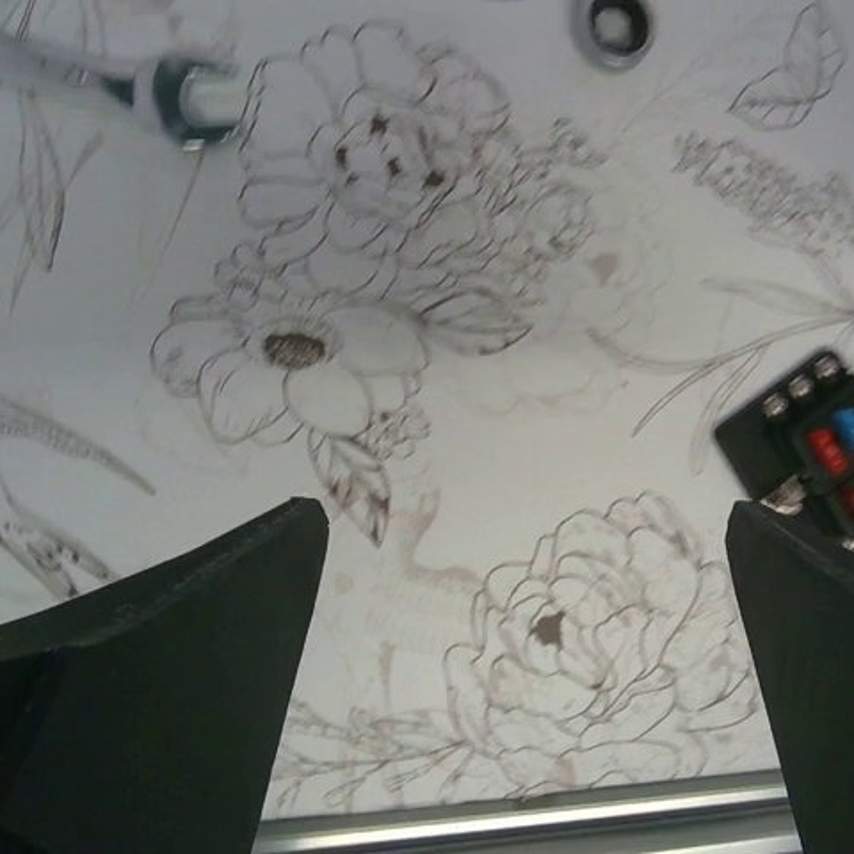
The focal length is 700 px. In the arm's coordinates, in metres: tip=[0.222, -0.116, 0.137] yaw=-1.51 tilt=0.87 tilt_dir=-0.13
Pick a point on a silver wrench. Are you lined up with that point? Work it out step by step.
Silver wrench: pixel (150, 88)
Where the gripper would land if lowered straight down: (442, 463)
Error right in the image ≈ -0.105 m
Error up in the image ≈ 0.139 m
Image right, in the arm's axes = (cos(yaw), sin(yaw)) = (cos(-1.51), sin(-1.51)) = (0.061, -0.998)
Image up, in the arm's axes = (-sin(yaw), cos(yaw)) = (0.998, 0.061)
Move = error right · image right + error up · image up = -0.105 · (0.061, -0.998) + 0.139 · (0.998, 0.061) = (0.132, 0.113) m
Target = tip + move = (0.222, -0.116) + (0.132, 0.113) = (0.354, -0.003) m
Distance to move = √(0.132² + 0.113²) = 0.174 m
Lined up (within 0.02 m)? 0.174 ≥ 0.02, so no
